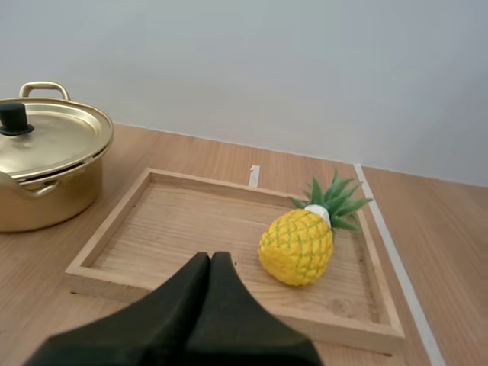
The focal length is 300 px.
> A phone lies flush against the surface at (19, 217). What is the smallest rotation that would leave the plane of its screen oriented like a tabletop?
About 78 deg
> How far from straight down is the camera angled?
About 56 deg
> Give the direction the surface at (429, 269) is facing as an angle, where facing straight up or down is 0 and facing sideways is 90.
About 0 deg
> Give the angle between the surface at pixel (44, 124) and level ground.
About 8 deg
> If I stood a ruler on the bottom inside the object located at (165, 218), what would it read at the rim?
About 1.6cm
